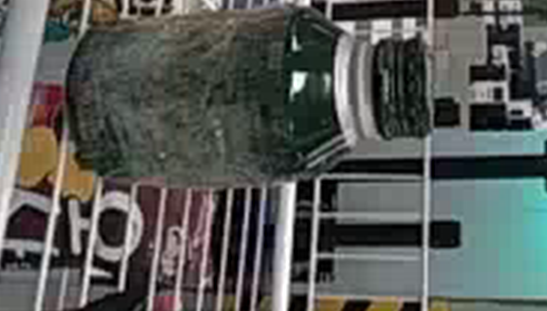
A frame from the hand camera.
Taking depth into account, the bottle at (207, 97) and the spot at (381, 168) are 117.7 centimetres apart.
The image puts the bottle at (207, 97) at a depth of 23.0 centimetres.
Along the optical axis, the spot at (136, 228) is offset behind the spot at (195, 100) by 24.9 centimetres.
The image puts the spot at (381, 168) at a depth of 137.8 centimetres.
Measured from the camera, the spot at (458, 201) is 208.8 centimetres away.
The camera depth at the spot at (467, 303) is 198.6 centimetres.
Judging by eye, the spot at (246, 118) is 22.5 centimetres from the camera.
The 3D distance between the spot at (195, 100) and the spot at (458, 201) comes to 197.1 centimetres.
